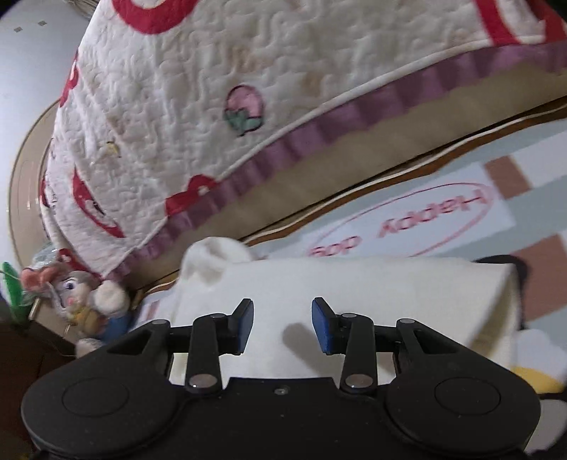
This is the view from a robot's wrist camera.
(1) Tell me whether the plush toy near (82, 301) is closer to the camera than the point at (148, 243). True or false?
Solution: false
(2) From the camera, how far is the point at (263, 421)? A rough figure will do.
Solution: 0.04 metres
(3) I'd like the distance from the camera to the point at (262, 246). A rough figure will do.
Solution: 0.46 metres
